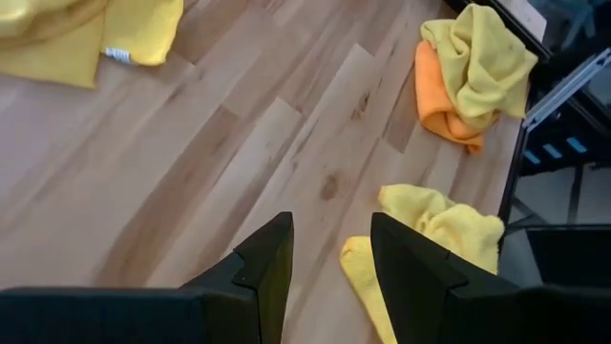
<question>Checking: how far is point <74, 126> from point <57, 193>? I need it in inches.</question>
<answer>2.4 inches</answer>
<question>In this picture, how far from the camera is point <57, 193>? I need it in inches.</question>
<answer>10.2 inches</answer>
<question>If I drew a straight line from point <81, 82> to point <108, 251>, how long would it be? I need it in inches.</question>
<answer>6.2 inches</answer>
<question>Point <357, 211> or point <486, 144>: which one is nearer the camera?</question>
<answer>point <357, 211></answer>
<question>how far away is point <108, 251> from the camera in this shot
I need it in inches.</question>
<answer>10.4 inches</answer>
